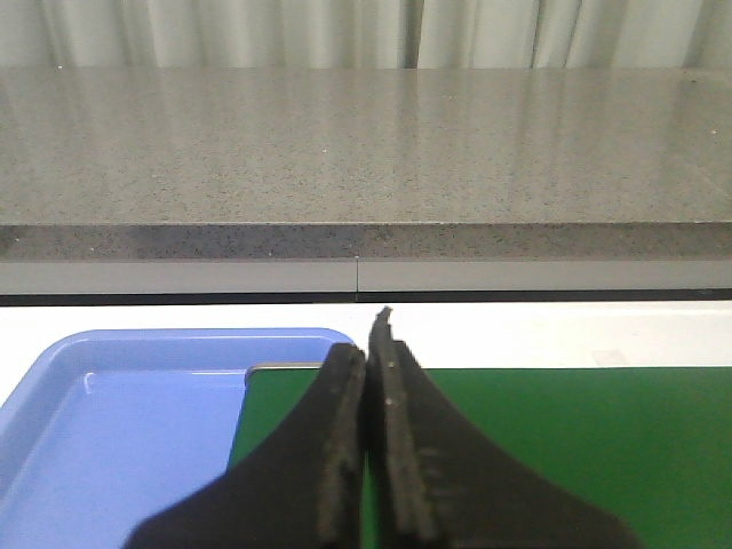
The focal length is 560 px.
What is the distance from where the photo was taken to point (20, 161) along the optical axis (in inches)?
26.05

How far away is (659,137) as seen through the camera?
0.748 metres

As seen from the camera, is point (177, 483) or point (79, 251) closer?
point (177, 483)

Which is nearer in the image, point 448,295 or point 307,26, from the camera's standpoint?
point 448,295

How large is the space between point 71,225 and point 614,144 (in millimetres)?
634

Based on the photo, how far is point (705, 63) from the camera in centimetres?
113.8

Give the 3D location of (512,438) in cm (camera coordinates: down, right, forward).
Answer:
(11.5, 8.8, 34.2)

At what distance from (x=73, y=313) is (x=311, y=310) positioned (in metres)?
0.235

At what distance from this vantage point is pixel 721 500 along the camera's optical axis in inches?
12.08

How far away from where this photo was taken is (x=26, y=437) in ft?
1.352

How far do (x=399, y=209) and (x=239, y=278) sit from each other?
0.579 ft

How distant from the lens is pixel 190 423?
438 mm

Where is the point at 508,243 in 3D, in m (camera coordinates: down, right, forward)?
(-0.006, 0.138, 0.546)

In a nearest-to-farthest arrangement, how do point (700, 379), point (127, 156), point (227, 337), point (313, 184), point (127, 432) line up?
point (700, 379)
point (127, 432)
point (227, 337)
point (313, 184)
point (127, 156)

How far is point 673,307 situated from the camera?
1.897ft

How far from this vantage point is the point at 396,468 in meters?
0.069

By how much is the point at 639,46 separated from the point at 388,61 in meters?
0.496

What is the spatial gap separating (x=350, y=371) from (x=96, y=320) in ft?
1.727

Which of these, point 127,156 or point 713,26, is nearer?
point 127,156

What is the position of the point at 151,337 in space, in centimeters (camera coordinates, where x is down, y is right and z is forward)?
(7.5, -18.3, 47.9)

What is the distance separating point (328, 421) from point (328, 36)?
43.51 inches

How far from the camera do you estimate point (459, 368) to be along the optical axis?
1.293 ft

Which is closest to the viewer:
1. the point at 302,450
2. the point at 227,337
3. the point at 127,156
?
the point at 302,450
